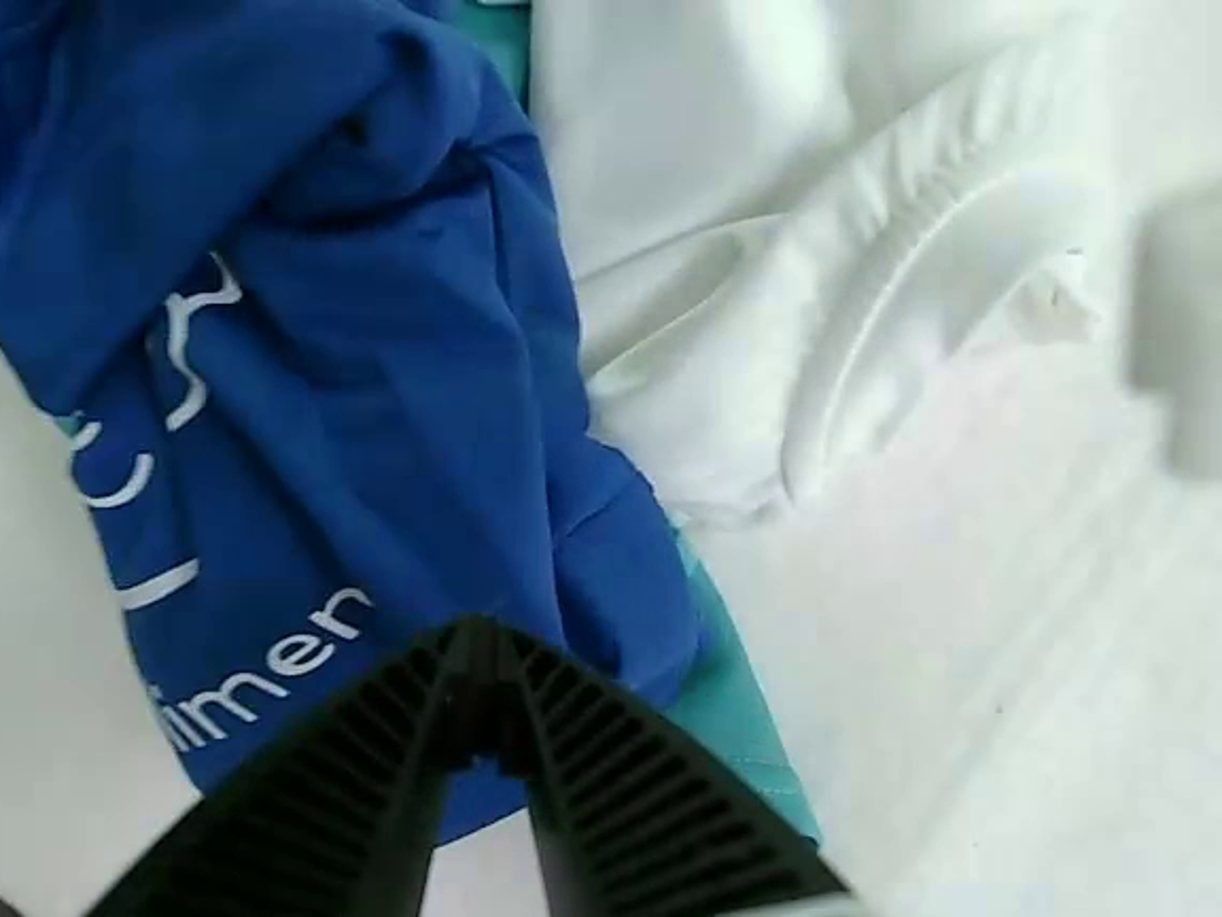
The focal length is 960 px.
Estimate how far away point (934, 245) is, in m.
0.168
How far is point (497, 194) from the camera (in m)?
0.192
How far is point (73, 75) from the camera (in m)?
0.211
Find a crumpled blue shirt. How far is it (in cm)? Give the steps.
Pixel: (357, 319)
Opposite edges: (71, 433), (563, 264)
Span in the image = sqrt((563 - 71)**2 + (433 - 264)**2) = 520 px
Actual span ~ 10.4 cm
Distance = focal length * actual span / span in the image = 960 * 10.4 / 520 = 19.2 cm
